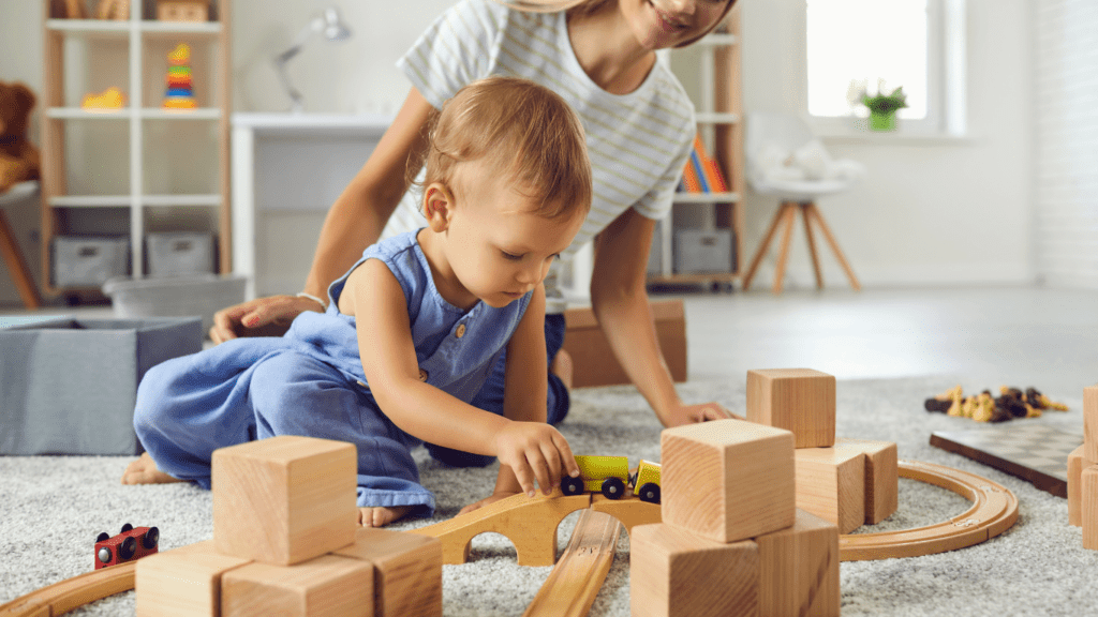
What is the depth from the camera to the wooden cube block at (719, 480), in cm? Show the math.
Edges: (660, 480), (795, 480)
True size across the line of sight ≈ 7.5 cm
Size in the image = 795 − 660 = 135 px
Focal length ≈ 850 px
Depth = focal length × true size / size in the image = 850 × 7.5 / 135 = 47.2 cm
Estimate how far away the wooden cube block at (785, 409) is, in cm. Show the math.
Edges: (746, 407), (835, 407)
True size across the line of sight ≈ 7.4 cm
Size in the image = 835 − 746 = 89 px
Depth = focal length × true size / size in the image = 850 × 7.4 / 89 = 70.7 cm
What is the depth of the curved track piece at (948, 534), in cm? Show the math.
Edges: (839, 535), (1017, 520)
True size across the line of sight ≈ 13.8 cm
Size in the image = √((1017 − 839)² + (535 − 520)²) = 179 px
Depth = focal length × true size / size in the image = 850 × 13.8 / 179 = 65.5 cm
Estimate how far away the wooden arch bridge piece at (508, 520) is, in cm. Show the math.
Edges: (410, 530), (566, 516)
True size across the line of sight ≈ 11.4 cm
Size in the image = √((566 − 410)² + (530 − 516)²) = 157 px
Depth = focal length × true size / size in the image = 850 × 11.4 / 157 = 61.7 cm
